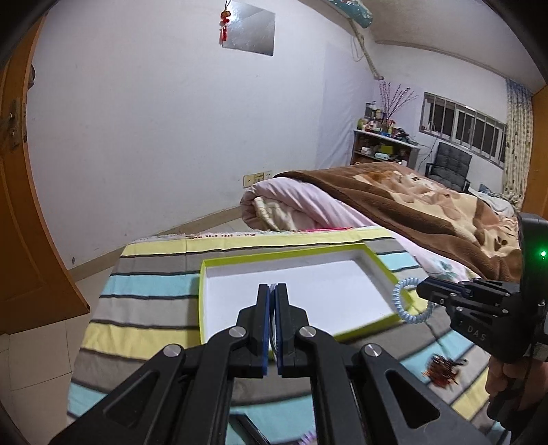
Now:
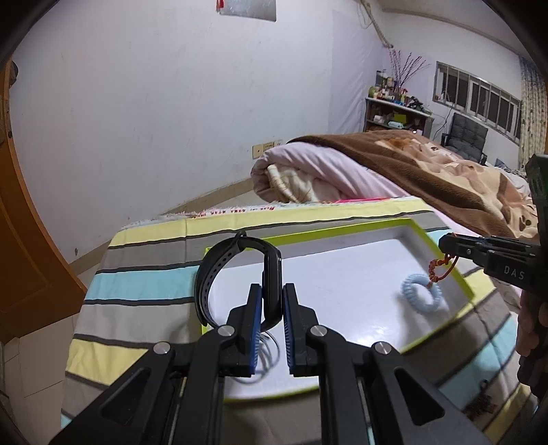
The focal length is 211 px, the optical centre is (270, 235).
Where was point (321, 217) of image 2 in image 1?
[292, 242]
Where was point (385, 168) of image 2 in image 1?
[357, 201]
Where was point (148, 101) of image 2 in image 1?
[151, 127]
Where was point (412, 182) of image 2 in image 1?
[382, 213]
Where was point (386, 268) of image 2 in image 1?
[339, 281]
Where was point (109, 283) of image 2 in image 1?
[123, 283]
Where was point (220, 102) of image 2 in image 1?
[216, 133]
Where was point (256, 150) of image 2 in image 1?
[246, 180]
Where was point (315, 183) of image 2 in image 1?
[294, 214]
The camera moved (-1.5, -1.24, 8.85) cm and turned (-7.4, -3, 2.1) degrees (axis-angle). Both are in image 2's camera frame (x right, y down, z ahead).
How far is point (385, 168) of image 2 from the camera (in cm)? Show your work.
Match in image 1: (357, 201)
Lens distortion: too large to triangulate
Depth ≈ 51.2 cm
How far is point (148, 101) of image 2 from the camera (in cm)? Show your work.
Match in image 1: (151, 127)
Lens distortion: too large to triangulate
Depth ≈ 71.1 cm
